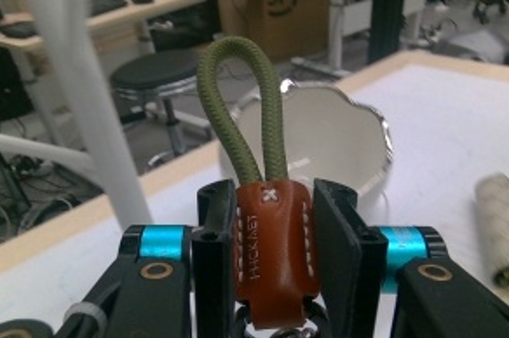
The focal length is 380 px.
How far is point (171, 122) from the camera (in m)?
1.31
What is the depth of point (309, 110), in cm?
34.0
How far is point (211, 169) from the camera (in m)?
0.43
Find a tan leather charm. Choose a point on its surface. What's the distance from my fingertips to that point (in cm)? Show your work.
Where the fingertips would meet: pixel (272, 234), depth ≈ 11.4 cm
Tan leather charm: pixel (274, 265), depth ≈ 9.0 cm
Ahead = object depth − fingertip depth = 9.0 − 11.4 = -2.4 cm
Right of the fingertips ≈ -0.2 cm
Down from the fingertips ≈ 0.6 cm
Straight-line distance = √(ahead² + right² + down²) = √((-2.4)² + (-0.2)² + 0.6²) = 2.5 cm
